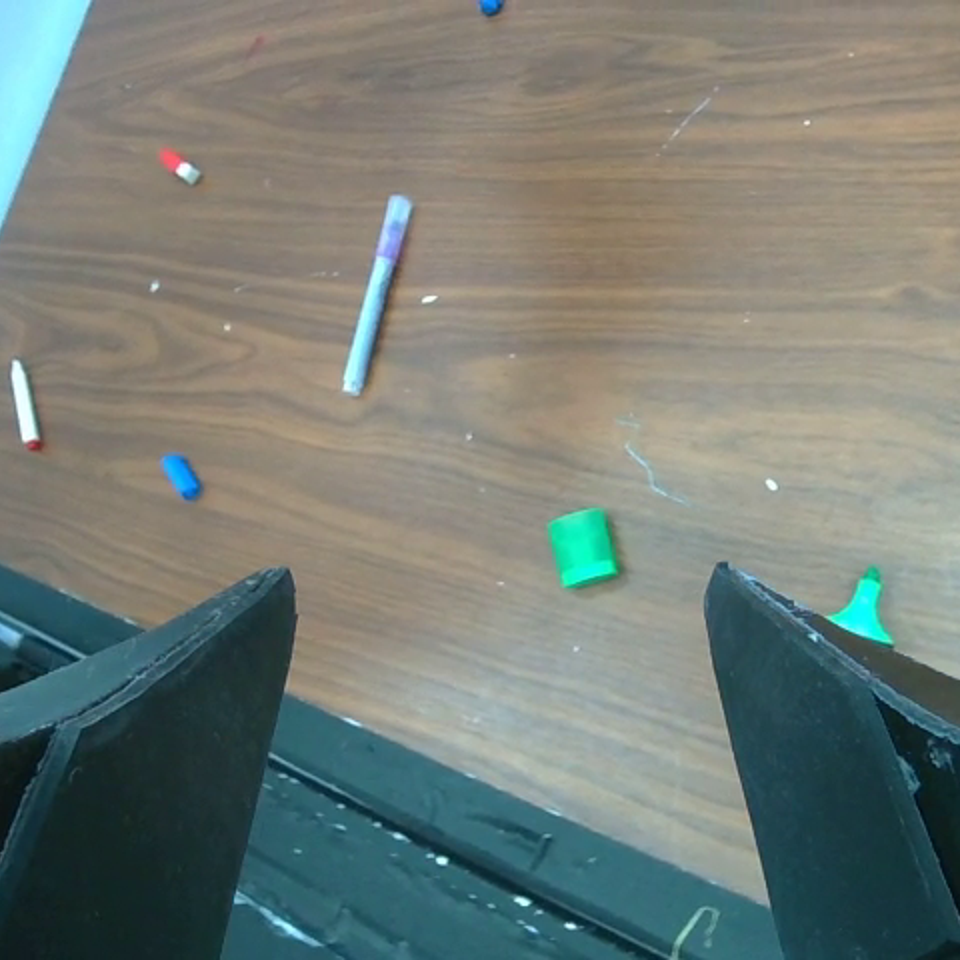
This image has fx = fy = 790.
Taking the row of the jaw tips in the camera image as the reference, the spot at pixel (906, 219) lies above it.
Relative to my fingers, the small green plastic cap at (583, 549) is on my right.
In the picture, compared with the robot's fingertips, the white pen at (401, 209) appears higher.
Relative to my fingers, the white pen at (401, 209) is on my left.
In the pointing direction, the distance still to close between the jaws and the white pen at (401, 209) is 33.2 cm.
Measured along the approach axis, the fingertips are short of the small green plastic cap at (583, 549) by 12.2 cm.
